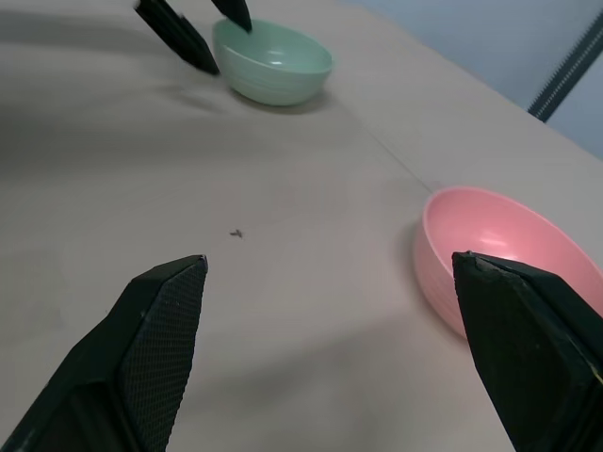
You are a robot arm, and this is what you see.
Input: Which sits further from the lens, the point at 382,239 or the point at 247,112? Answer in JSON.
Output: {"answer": "point at 247,112"}
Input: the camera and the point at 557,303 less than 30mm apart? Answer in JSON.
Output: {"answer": false}
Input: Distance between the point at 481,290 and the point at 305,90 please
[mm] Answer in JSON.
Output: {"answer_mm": 323}
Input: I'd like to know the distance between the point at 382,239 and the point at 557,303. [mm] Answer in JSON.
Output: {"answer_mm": 226}
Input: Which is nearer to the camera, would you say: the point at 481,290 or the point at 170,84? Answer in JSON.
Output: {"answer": "point at 481,290"}
